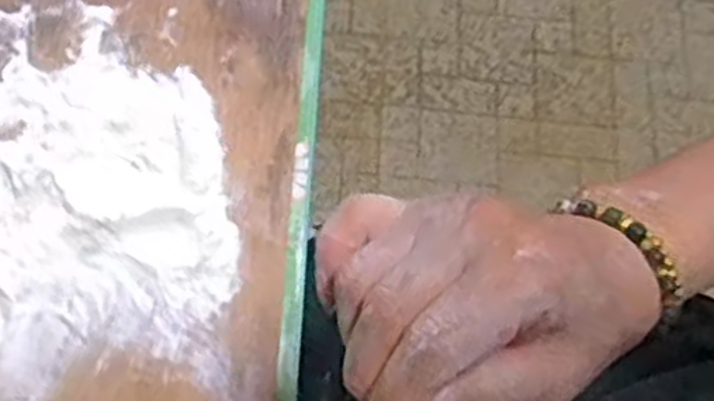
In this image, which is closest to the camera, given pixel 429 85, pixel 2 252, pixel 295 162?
pixel 2 252

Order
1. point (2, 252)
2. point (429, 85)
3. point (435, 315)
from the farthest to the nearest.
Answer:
point (429, 85), point (2, 252), point (435, 315)

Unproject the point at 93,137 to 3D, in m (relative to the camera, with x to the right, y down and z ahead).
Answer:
(-0.163, -0.039, 0.522)

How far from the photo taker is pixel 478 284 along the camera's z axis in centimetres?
26.9

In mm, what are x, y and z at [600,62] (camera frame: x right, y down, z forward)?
(316, -183, 1214)

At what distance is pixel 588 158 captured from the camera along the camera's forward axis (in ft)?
3.84

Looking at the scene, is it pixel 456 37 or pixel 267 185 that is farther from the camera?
pixel 456 37

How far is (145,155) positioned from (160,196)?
29 mm

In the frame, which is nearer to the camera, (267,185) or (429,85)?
(267,185)

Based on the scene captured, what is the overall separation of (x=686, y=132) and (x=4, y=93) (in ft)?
3.02

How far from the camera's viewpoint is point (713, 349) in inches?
15.42

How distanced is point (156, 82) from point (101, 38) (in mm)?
49

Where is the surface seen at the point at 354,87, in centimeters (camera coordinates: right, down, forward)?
(-0.5, -14.7, 114.9)

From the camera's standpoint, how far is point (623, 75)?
1.21 m

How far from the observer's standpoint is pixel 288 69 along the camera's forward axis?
1.866 ft

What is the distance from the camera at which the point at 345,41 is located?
45.98 inches

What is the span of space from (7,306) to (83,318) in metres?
0.05

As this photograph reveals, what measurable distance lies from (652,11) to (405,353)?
1085 mm

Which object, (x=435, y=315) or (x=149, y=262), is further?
(x=149, y=262)

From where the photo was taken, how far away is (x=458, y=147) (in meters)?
1.14

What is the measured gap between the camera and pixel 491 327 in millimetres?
265

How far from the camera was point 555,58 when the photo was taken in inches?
47.41

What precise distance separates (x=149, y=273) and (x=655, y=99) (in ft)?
2.88
